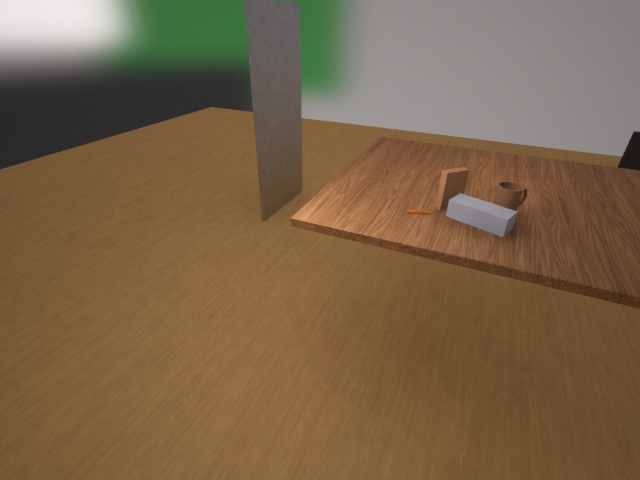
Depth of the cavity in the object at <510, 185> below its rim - 3.6 inches
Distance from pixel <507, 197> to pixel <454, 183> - 6.0 inches
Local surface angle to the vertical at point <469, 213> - 1°
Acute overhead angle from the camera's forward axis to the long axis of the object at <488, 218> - 45°
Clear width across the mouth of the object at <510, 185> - 2.4 inches
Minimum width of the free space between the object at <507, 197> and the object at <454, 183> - 3.4 inches
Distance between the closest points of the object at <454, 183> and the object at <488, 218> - 0.4 inches
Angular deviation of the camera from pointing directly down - 58°
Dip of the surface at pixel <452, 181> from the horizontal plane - 90°
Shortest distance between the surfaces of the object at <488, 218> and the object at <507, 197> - 1.2 inches
